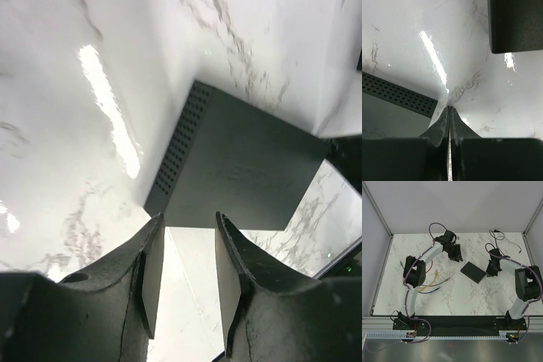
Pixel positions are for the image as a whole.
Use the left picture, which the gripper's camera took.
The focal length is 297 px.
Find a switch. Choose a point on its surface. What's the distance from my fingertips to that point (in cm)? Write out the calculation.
Where the fingertips would meet: pixel (188, 219), depth ≈ 14.9 cm
Switch: pixel (239, 162), depth ≈ 21.9 cm
Ahead = object depth - fingertip depth = 21.9 - 14.9 = 7.0 cm
Right of the fingertips ≈ 3.7 cm
Down from the fingertips ≈ -3.3 cm
Straight-line distance = sqrt(ahead^2 + right^2 + down^2) = sqrt(7.0^2 + 3.7^2 + (-3.3)^2) = 8.6 cm
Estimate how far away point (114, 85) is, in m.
0.169
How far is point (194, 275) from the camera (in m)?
0.298
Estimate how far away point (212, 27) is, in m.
0.186
